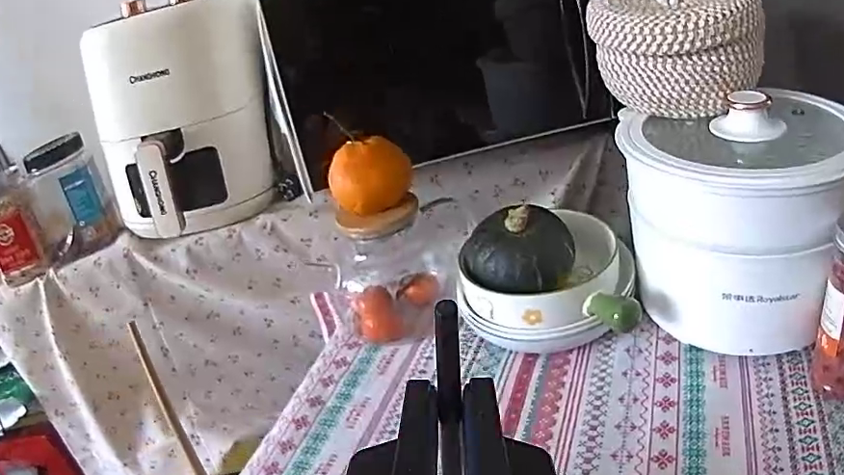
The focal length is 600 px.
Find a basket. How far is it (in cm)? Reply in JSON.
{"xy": [676, 43], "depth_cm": 42.9}
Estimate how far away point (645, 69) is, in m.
0.47
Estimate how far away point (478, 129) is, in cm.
67.8
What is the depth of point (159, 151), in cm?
59.7
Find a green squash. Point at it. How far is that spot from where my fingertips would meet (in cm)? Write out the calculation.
Where the fingertips would meet: at (457, 408), depth ≈ 12.9 cm
Green squash: at (521, 248), depth ≈ 51.4 cm
Ahead = object depth - fingertip depth = 51.4 - 12.9 = 38.5 cm
Right of the fingertips ≈ 5.9 cm
Down from the fingertips ≈ -3.4 cm
Distance = √(ahead² + right² + down²) = √(38.5² + 5.9² + (-3.4)²) = 39.1 cm
